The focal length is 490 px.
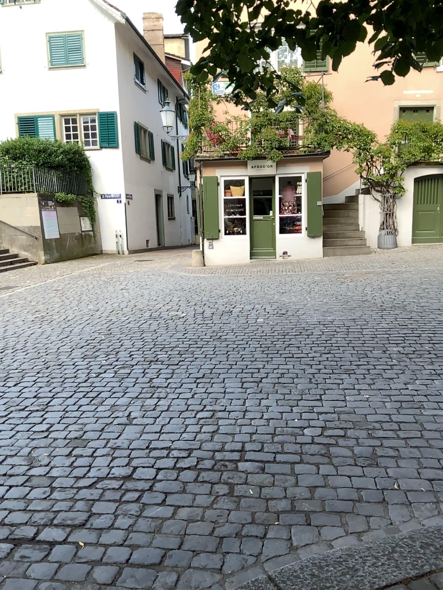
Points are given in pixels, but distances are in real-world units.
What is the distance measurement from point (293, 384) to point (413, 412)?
106 centimetres

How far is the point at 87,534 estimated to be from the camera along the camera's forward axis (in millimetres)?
2459

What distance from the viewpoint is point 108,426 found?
3.69 metres

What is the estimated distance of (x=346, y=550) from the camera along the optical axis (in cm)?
214

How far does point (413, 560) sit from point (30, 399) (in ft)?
11.0

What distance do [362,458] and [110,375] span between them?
2614 millimetres

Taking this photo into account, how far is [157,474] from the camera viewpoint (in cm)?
299

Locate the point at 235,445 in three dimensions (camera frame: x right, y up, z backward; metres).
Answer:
(0.09, -1.03, -3.34)

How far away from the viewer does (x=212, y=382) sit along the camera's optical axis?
178 inches

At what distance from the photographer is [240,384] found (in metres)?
4.43

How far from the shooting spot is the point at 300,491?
9.08ft

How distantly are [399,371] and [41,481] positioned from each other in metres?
3.18

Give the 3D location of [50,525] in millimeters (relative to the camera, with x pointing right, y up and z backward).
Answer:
(-892, -1208, -2547)

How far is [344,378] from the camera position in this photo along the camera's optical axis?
4457mm

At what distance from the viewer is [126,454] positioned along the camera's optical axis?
326cm

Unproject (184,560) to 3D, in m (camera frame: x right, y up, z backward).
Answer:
(-0.17, -1.22, -2.25)
